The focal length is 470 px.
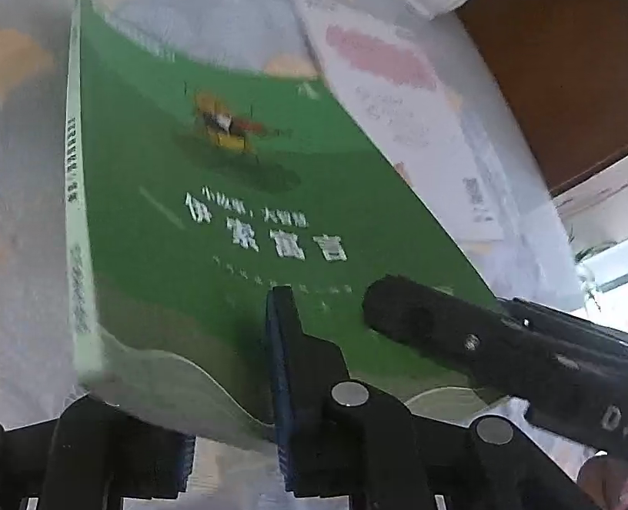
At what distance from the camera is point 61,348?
0.477 feet

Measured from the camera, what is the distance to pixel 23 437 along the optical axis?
0.217ft

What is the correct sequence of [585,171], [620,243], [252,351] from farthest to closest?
1. [620,243]
2. [585,171]
3. [252,351]

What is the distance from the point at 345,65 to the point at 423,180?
0.10m

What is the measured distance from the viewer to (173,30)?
22.4 centimetres

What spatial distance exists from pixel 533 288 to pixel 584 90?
257 millimetres

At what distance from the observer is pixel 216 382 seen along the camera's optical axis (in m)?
0.09

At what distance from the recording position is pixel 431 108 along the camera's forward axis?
0.36 meters

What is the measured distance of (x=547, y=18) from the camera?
0.47 m

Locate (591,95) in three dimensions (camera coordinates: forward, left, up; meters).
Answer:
(0.458, -0.330, 0.165)

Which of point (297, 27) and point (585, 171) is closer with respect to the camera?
point (297, 27)

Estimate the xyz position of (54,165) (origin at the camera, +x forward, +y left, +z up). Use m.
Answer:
(0.162, 0.101, 0.033)

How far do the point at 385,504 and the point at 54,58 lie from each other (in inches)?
8.24

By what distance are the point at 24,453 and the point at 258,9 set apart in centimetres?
28.7

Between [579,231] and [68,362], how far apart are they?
169.2 centimetres

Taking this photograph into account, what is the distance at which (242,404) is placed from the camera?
0.305 feet

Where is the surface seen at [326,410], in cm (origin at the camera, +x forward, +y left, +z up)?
(7.9, -0.3, -2.7)

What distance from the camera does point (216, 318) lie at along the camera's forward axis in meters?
0.10

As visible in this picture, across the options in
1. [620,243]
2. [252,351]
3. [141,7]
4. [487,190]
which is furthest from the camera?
[620,243]

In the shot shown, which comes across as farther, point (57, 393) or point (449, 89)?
point (449, 89)

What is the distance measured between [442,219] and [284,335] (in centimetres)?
23.8

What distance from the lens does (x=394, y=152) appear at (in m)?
0.30

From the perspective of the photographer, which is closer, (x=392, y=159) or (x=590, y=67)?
(x=392, y=159)
